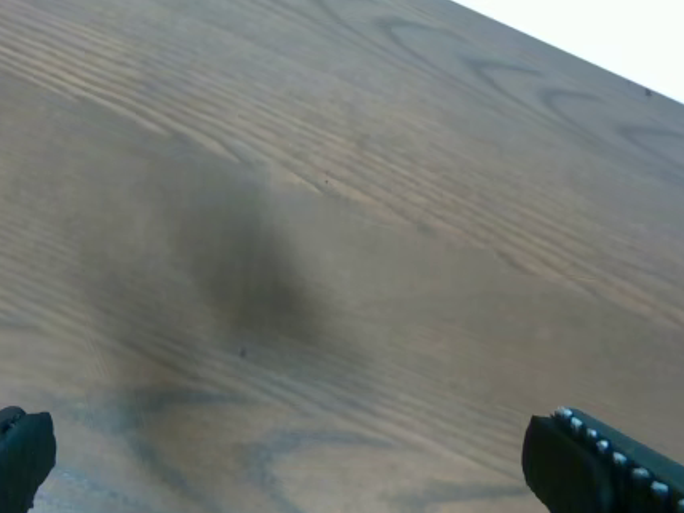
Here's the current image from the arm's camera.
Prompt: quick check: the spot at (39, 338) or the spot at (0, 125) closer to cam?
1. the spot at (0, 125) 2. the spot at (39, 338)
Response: 2

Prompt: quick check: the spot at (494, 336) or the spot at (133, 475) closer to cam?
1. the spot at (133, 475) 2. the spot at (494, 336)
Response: 1

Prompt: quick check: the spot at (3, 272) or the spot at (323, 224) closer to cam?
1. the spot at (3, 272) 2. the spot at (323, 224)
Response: 1

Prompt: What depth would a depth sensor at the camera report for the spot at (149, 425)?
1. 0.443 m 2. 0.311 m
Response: 2

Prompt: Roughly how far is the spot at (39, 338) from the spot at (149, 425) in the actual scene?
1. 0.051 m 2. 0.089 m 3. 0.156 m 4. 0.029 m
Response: 2

